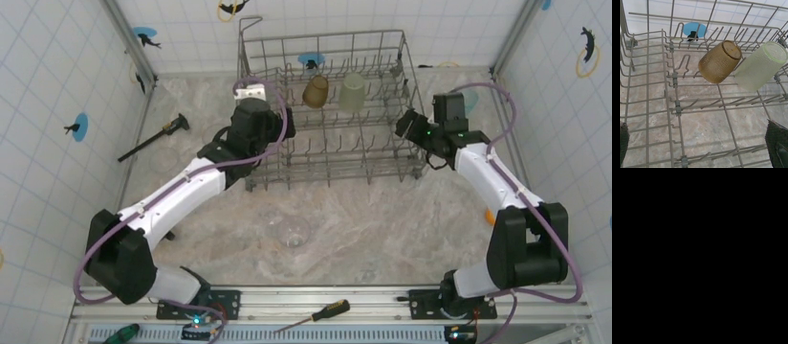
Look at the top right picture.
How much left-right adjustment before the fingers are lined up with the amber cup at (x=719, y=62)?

4.4cm right

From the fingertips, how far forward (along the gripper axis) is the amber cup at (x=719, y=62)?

About 19.0cm

